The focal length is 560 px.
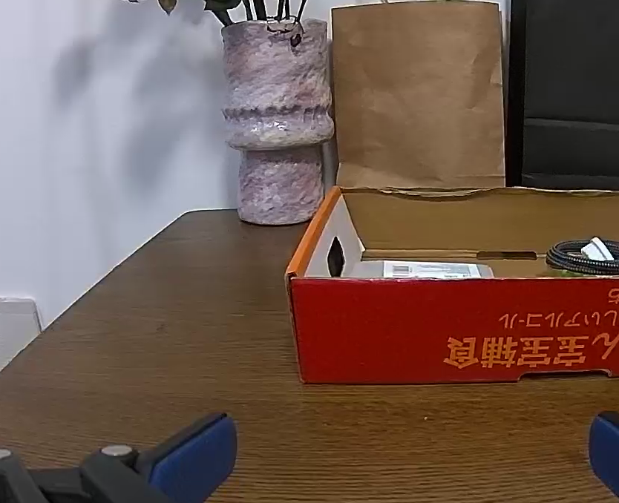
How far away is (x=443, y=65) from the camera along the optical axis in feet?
2.002

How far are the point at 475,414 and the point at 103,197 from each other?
0.694 m

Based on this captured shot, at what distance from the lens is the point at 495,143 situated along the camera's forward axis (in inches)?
24.37

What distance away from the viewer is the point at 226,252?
22.81 inches

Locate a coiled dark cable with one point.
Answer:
[594, 255]

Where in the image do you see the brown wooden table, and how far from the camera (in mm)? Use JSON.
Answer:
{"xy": [417, 452], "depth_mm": 260}

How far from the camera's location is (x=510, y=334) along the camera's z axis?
294 millimetres

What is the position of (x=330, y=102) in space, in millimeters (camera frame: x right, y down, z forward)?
(22, -180, 655)

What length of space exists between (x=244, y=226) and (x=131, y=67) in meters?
0.309

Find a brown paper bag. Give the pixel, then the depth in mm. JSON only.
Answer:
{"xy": [417, 96], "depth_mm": 625}

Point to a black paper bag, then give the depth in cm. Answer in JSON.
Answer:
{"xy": [618, 73], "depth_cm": 52.8}

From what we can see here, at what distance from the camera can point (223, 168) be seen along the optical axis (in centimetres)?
76.7

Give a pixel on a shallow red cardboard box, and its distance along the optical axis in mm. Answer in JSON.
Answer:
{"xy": [536, 329], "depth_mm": 290}

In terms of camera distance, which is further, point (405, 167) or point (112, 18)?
point (112, 18)

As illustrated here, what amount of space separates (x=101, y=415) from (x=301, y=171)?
405 millimetres

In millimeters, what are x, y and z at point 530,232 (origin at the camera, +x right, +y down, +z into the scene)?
(207, -19, 494)

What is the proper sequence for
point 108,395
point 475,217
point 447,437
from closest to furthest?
point 447,437, point 108,395, point 475,217

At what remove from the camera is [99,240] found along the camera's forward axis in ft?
2.760

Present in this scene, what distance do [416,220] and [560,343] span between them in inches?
9.38

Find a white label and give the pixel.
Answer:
(424, 271)

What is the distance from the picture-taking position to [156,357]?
37.5cm

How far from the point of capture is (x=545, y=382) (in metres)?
0.303

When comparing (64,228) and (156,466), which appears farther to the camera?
(64,228)
